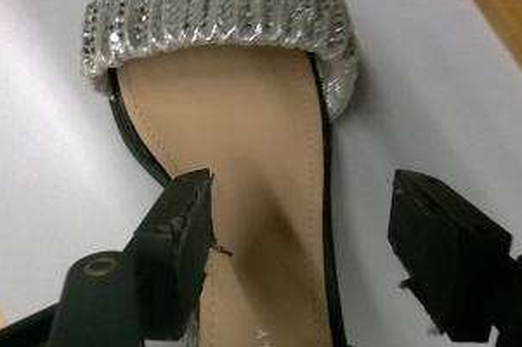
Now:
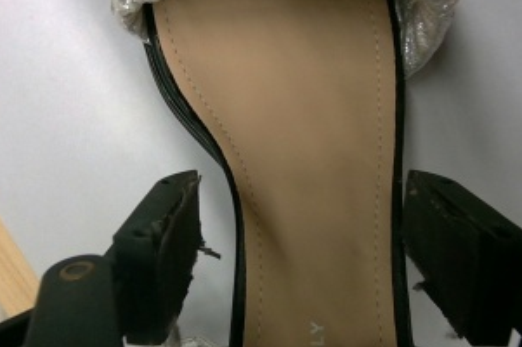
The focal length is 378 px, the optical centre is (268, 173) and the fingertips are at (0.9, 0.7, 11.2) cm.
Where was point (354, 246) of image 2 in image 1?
[291, 261]
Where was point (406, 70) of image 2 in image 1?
[330, 114]
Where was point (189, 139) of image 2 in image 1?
[150, 180]
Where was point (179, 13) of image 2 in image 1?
[139, 75]
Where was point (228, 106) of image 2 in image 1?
[182, 150]
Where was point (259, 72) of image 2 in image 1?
[207, 120]
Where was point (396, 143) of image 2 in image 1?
[324, 174]
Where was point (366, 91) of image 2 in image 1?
[297, 132]
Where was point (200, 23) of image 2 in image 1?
[156, 82]
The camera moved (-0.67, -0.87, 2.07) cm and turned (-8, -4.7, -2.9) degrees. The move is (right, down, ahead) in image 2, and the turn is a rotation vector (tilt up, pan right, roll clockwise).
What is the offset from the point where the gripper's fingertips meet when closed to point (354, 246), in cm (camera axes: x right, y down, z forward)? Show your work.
Same point in image 1: (291, 261)
Lens distortion: small
Without the rotation = (291, 261) rotated by (8, 4.7, 2.9) degrees = (318, 209)
Parallax in y = 209 - 246 = -37 px
Pixels from centre = 209 - 173 = 36 px
Depth = (focal length * move down - pixels from centre * move ahead) / parallax = (378 * (-0.87) - 36 * 2.07) / (-37) = (-328.86 - 74.52) / (-37) = -403.38 / (-37) = 10.9 cm
Right of the camera = (x - centre x) * depth / focal length = (354 - 268) * 10.9 / 378 = 2.5 cm
Down from the camera = (y - centre y) * depth / focal length = (246 - 173) * 10.9 / 378 = 2.1 cm
Offset = (right, down, depth) - fingertips = (2.5, 2.1, 10.9) - (0.9, 0.7, 11.2) = (1.6, 1.4, -0.3) cm
Between the fingers? maybe
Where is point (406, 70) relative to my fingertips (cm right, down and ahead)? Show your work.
Same point in image 1: (330, 114)
Lens distortion: small
Without the rotation = (330, 114) rotated by (8, 4.7, 2.9) degrees = (369, 61)
Parallax in x = 369 - 406 = -37 px
Pixels from centre = 369 - 268 = 101 px
Depth = (focal length * move right - pixels from centre * move ahead) / parallax = (378 * (-0.67) - 101 * 2.07) / (-37) = (-253.26 - 209.07) / (-37) = -462.33 / (-37) = 12.5 cm
Right of the camera = (x - centre x) * depth / focal length = (406 - 268) * 12.5 / 378 = 4.6 cm
Down from the camera = (y - centre y) * depth / focal length = (70 - 173) * 12.5 / 378 = -3.4 cm
Offset = (right, down, depth) - fingertips = (4.6, -3.4, 12.5) - (0.9, 0.7, 11.2) = (3.7, -4.1, 1.3) cm
Between the fingers? no
